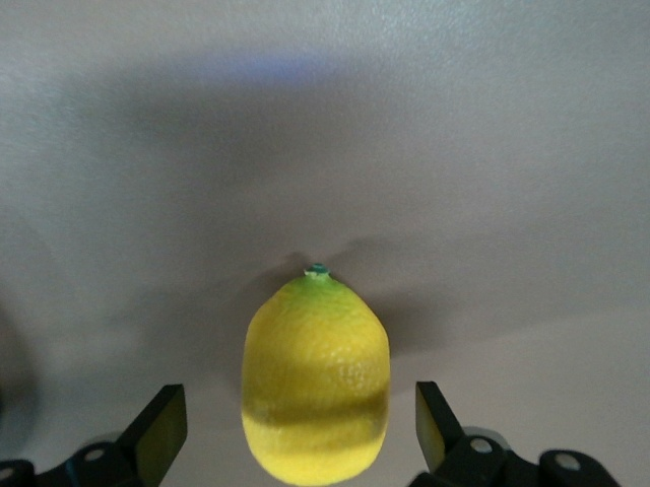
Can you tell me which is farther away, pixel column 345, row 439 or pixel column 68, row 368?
pixel column 68, row 368
